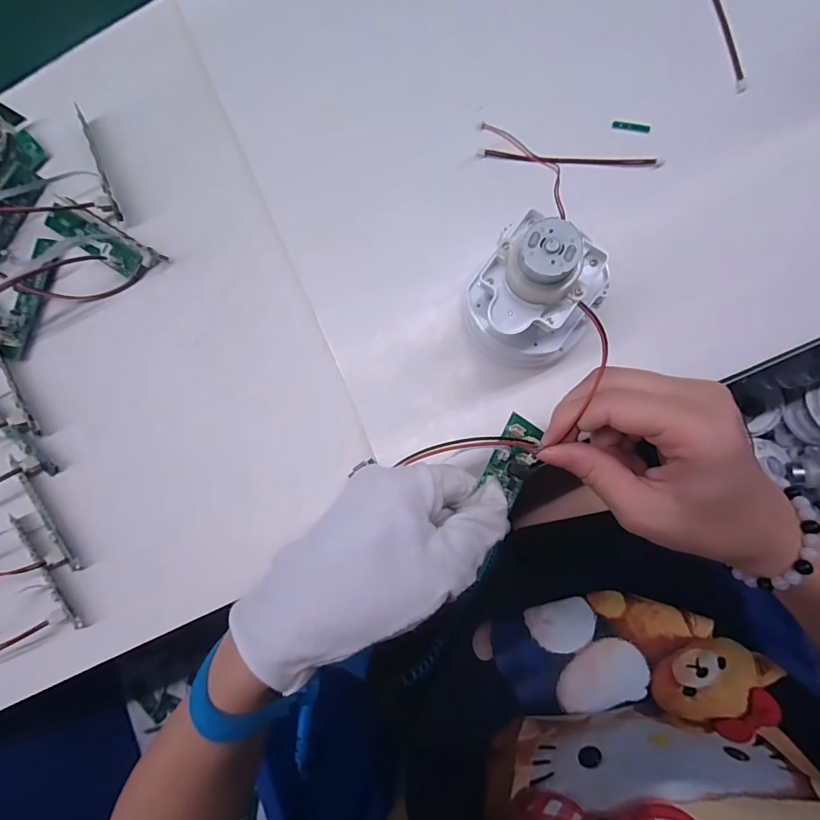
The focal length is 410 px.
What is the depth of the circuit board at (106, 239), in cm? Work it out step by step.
Endpoints: (54, 210), (148, 269)
Real size ≈ 7.3 cm
Size in pixels = sqrt((148 - 54)^2 + (269 - 210)^2) = 111 px
Distance from the camera = focal length * real size / size in pixels = 410 * 7.3 / 111 = 27.0 cm
